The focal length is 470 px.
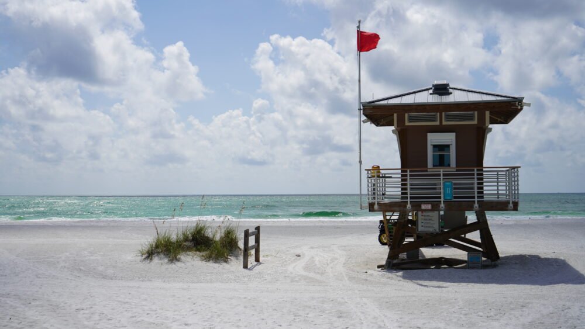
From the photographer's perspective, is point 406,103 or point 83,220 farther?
point 83,220

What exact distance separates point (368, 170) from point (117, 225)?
27430 millimetres

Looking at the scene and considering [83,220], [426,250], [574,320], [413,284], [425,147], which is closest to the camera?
[574,320]

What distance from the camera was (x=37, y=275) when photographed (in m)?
13.4

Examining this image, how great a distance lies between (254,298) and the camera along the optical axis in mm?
10789

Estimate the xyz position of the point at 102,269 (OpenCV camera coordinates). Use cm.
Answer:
(-594, 328, 1456)

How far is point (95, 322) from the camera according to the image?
27.8 feet

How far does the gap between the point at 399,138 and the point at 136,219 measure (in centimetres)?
3714

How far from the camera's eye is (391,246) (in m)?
15.6

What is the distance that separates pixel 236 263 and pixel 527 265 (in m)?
9.46

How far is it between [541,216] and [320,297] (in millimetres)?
45440

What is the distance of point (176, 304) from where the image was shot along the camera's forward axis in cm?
1005

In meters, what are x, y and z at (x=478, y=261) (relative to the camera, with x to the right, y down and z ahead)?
(5.94, 3.10, 14.85)

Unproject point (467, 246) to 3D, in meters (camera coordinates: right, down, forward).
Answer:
(5.87, 2.77, 15.65)

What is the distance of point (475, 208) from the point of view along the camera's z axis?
14062mm

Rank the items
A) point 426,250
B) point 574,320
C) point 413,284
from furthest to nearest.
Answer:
point 426,250 → point 413,284 → point 574,320

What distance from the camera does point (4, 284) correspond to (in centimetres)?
1188

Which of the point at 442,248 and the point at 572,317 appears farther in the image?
the point at 442,248

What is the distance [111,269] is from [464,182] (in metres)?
11.3

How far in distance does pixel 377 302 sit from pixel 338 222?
101 ft

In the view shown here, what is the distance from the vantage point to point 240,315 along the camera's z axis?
917cm

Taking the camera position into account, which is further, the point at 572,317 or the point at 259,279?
the point at 259,279

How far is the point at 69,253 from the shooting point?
17.3 m
